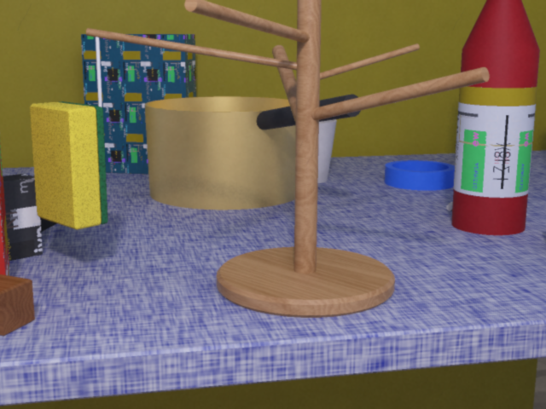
<question>I want to know how far the pot at <223, 151> is from the camera. A rough figure will do.</question>
<answer>88 cm</answer>
<question>I want to know how far the spot at pixel <525, 174> is from the camera. A rough figure will do.</question>
<answer>79 cm</answer>
<question>I want to know how far the spot at pixel <26, 229> is from the camera. A rough figure will do.</question>
<answer>70 cm</answer>
<question>I want to know how far the spot at pixel <83, 160> is from the camera. A rough figure will do.</question>
<answer>61 cm</answer>
